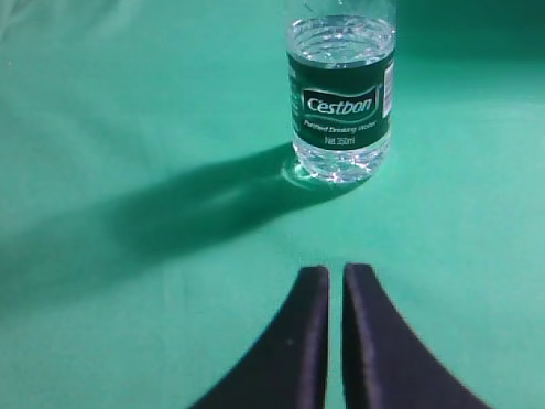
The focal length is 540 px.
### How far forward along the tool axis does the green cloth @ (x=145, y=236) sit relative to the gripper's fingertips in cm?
about 16.2 cm

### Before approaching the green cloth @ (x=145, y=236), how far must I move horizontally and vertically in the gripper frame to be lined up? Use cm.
left by 10.4 cm and down by 6.7 cm

